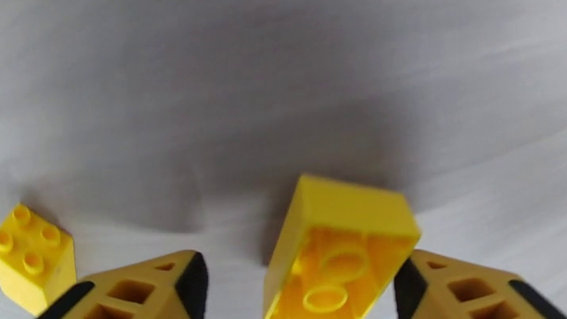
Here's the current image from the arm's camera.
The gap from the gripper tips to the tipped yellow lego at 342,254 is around 0.7in.
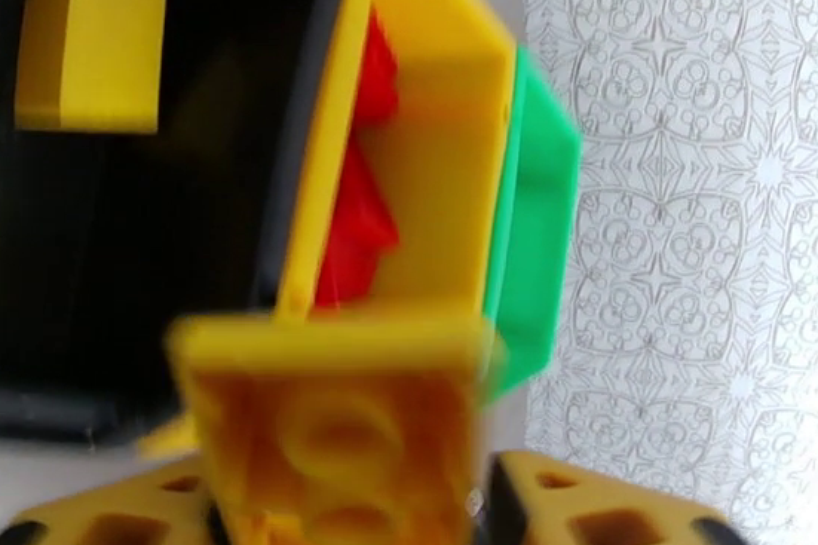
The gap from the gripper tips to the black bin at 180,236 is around 3.3in.
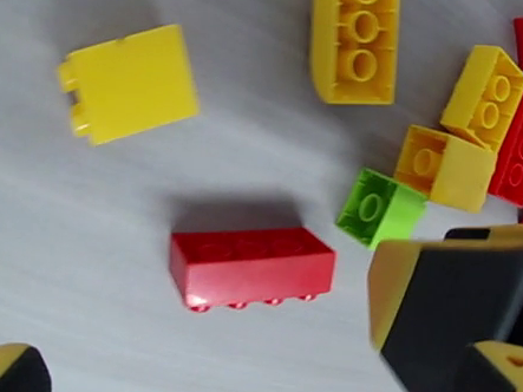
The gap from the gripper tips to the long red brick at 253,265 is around 3.8in.
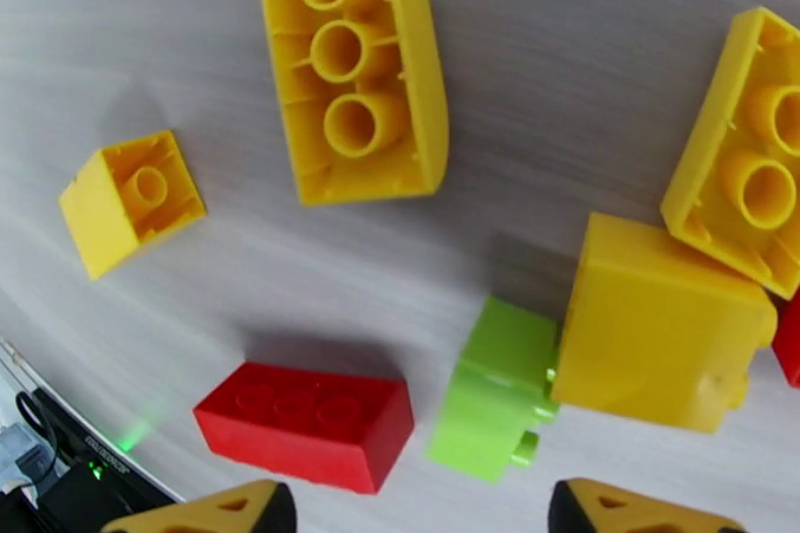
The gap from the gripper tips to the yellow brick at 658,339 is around 2.1in.
